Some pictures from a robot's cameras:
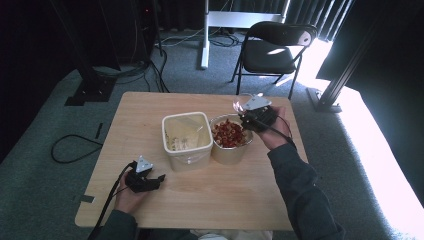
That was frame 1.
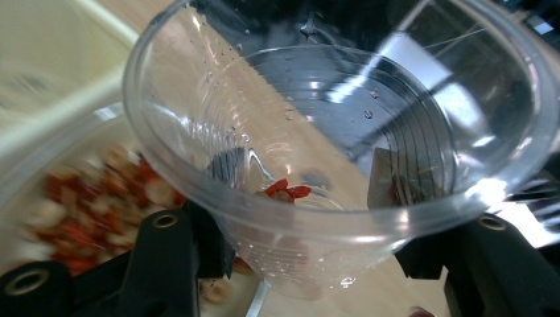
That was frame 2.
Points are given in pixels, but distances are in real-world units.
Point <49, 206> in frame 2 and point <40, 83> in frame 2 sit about 199 mm from each other.
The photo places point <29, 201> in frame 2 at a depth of 148 mm.
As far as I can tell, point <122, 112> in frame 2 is 183 mm from the camera.
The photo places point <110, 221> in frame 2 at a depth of 145 mm.
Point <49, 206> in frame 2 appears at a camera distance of 150 mm.
